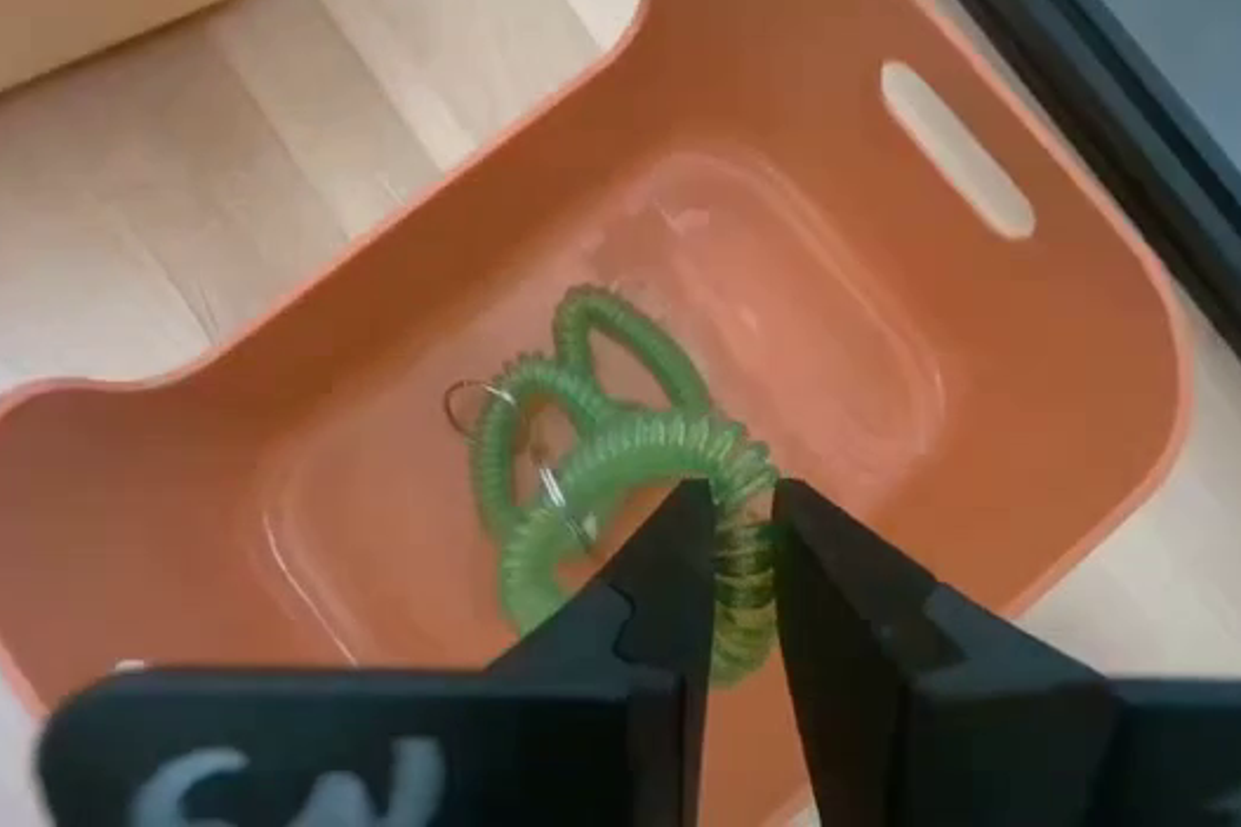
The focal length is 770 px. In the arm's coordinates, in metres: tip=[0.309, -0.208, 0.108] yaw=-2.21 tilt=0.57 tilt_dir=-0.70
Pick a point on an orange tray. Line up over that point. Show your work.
Orange tray: at (213, 512)
Where the gripper would land: (746, 535)
Error right in the image ≈ -0.124 m
Error up in the image ≈ 0.009 m
Image right, in the arm's axes = (cos(yaw), sin(yaw)) = (cos(-2.21), sin(-2.21)) = (-0.597, -0.803)
Image up, in the arm's axes = (-sin(yaw), cos(yaw)) = (0.803, -0.597)
Move = error right · image right + error up · image up = -0.124 · (-0.597, -0.803) + 0.009 · (0.803, -0.597) = (0.081, 0.094) m
Target = tip + move = (0.309, -0.208) + (0.081, 0.094) = (0.390, -0.114) m
Length of the move = √(0.081² + 0.094²) = 0.124 m
Lined up before moving (within 0.02 m)? 0.124 ≥ 0.02, so no
